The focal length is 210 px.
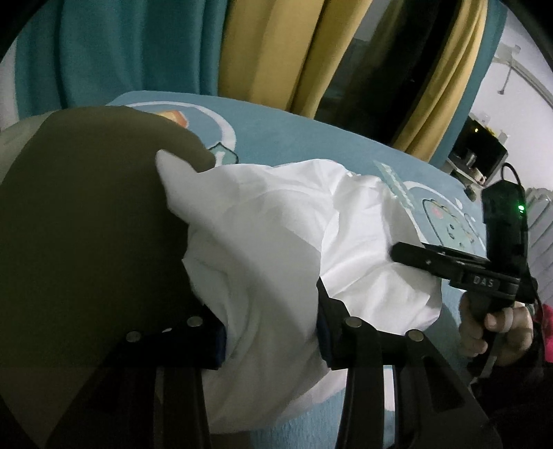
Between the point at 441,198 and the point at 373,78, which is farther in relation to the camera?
the point at 373,78

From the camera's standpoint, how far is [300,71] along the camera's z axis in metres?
0.409

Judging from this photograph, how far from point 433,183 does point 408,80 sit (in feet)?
2.374

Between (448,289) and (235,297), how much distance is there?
12.46 inches

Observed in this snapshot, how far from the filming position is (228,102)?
0.378m

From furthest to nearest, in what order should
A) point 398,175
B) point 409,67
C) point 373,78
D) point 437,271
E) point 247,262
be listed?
1. point 373,78
2. point 409,67
3. point 398,175
4. point 437,271
5. point 247,262

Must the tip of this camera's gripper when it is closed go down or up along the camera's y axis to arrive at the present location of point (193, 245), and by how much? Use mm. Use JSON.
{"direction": "up", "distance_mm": 26}

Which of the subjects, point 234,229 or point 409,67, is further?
point 409,67

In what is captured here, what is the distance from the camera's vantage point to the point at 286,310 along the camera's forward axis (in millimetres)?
81

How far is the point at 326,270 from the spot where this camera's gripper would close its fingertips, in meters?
0.035

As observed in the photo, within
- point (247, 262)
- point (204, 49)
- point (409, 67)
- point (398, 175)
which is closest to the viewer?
point (247, 262)

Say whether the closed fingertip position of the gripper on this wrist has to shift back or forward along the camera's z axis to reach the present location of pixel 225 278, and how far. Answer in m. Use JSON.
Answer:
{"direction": "back", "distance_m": 0.042}

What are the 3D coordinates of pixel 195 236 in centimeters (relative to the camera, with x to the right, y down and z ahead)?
(-3.8, 0.5, 9.6)

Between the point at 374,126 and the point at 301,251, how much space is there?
1.207 meters

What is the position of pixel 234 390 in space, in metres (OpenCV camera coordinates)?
(-0.018, 0.074, 0.074)

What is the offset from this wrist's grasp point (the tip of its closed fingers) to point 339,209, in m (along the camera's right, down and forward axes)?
(0.053, -0.048, 0.038)

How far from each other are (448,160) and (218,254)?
4.688 feet

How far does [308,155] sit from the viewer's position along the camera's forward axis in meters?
0.323

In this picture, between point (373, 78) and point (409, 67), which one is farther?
point (373, 78)

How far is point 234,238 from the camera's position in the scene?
9.0 centimetres

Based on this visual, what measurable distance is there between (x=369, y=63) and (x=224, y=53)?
0.931m

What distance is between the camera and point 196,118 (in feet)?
0.976

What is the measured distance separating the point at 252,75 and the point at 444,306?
56.1cm

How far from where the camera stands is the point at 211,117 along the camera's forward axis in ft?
1.032

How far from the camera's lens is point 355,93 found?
97.8 centimetres

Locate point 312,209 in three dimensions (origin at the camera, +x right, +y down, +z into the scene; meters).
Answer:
(0.023, -0.011, 0.133)

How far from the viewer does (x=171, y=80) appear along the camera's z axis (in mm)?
342
